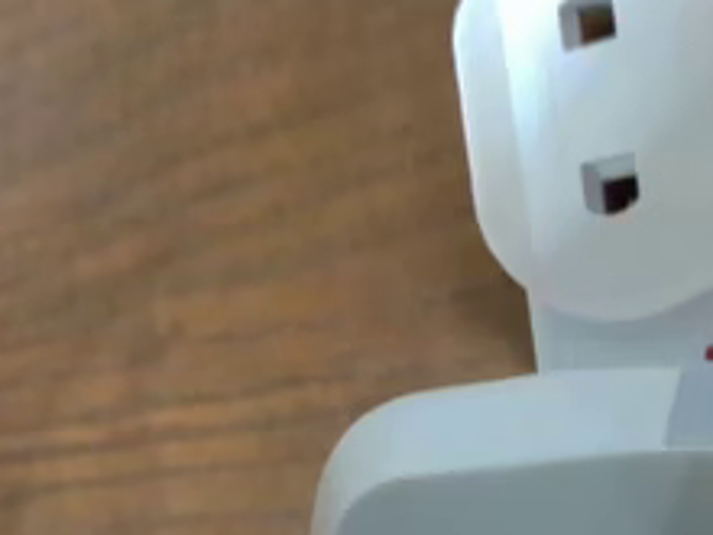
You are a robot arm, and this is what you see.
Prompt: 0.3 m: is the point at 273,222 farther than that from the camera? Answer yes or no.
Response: No

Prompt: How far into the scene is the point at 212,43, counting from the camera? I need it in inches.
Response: 7.3 in

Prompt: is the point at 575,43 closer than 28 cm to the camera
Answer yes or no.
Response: Yes

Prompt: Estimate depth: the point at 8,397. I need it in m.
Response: 0.208 m

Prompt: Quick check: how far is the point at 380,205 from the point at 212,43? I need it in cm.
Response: 4.4 cm

